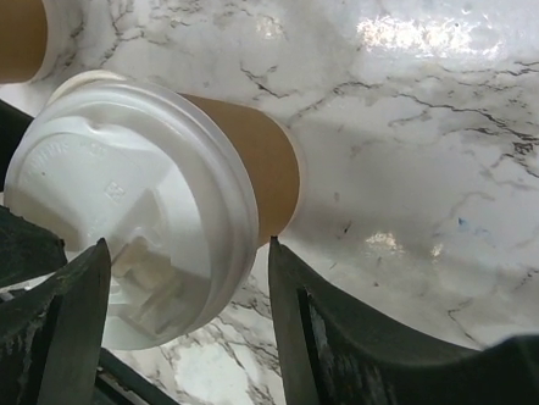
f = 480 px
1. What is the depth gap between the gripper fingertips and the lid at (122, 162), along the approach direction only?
about 1.3 cm
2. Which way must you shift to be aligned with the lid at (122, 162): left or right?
left
